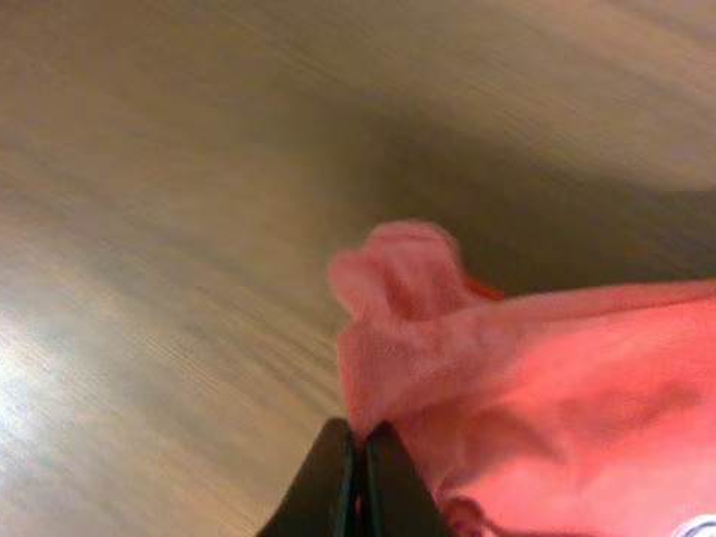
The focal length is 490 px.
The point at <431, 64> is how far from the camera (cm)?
30.0 centimeters
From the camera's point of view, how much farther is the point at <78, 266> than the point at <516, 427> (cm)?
4.4 centimeters
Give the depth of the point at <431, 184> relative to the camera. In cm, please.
28.6 centimeters
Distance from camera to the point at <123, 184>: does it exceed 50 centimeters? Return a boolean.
false
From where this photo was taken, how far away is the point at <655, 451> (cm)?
24.6 centimeters
